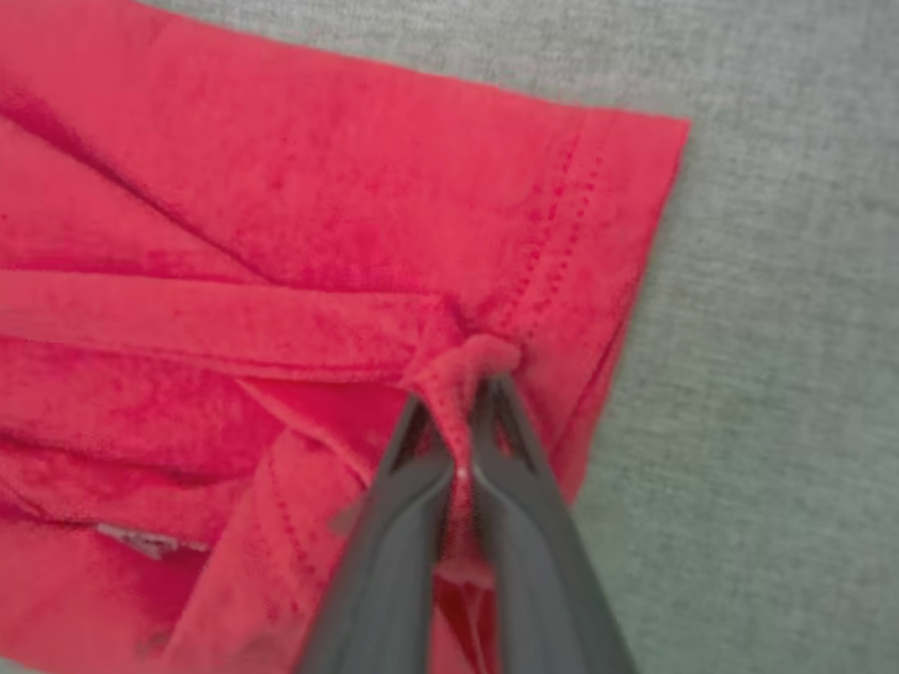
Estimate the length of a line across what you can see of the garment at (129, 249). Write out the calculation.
Physical span ≈ 14.6 cm
Opposite edges: (36, 666), (182, 17)
Span in the image = √((182 - 36)² + (666 - 17)²) = 665 px
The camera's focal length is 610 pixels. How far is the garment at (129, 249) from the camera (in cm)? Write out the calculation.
Depth = focal length × physical span / span in the image = 610 × 14.6 / 665 = 13.4 cm
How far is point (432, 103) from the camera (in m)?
0.12
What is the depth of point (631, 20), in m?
0.11
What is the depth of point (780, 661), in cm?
11.0
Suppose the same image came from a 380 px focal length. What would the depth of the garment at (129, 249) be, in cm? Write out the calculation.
Depth = focal length × physical span / span in the image = 380 × 14.6 / 665 = 8.3 cm
